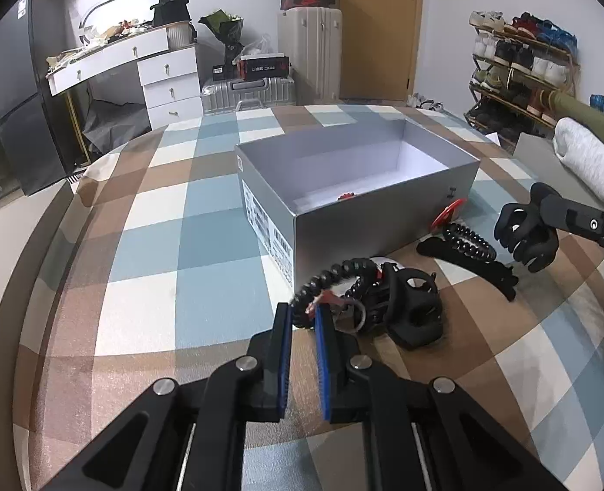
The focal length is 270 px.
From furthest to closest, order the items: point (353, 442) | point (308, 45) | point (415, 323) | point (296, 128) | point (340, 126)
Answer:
point (308, 45) → point (296, 128) → point (340, 126) → point (415, 323) → point (353, 442)

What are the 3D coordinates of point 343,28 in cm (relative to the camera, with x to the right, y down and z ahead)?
(31.3, -163.2, 151.3)

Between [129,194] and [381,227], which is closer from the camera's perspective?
[381,227]

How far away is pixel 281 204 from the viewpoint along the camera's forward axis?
0.138m

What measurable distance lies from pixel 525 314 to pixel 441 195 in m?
0.119

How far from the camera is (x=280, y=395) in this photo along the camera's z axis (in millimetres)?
70

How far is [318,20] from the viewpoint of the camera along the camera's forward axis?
1083 mm

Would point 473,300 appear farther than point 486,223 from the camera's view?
No

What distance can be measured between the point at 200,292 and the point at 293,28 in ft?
5.102

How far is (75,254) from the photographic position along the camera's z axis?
0.625 ft

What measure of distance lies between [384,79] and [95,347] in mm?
2447

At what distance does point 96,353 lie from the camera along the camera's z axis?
129 mm

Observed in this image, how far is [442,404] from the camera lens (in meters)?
0.058

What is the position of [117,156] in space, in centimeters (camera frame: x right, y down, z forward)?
(-27.8, -13.4, 31.9)

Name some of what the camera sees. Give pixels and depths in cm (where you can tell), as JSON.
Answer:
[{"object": "metal ring", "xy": [357, 314]}, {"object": "flat black barrette", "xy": [477, 264], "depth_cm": 17.8}, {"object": "grey box", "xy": [346, 219], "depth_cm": 14.7}, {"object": "black coiled hair tie", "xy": [332, 282]}, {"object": "checked bedspread", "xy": [150, 253], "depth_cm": 19.3}, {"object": "black bead bracelet", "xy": [470, 240]}]

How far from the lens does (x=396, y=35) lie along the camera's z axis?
161.3 centimetres

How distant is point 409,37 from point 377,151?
2.325 meters

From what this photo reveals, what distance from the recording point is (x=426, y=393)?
66 millimetres
